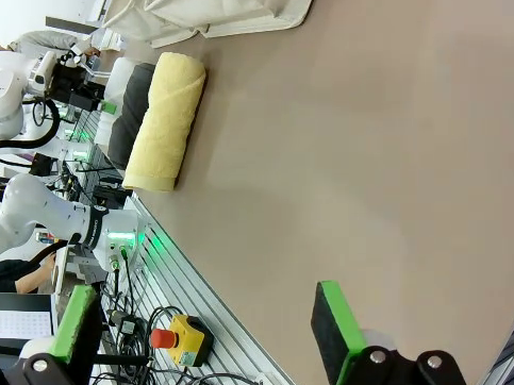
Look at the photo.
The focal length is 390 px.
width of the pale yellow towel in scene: 73 mm.
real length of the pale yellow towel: 211 mm.
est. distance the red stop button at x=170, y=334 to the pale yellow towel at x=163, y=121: 381 mm.
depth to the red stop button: 672 mm.
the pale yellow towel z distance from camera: 558 mm.
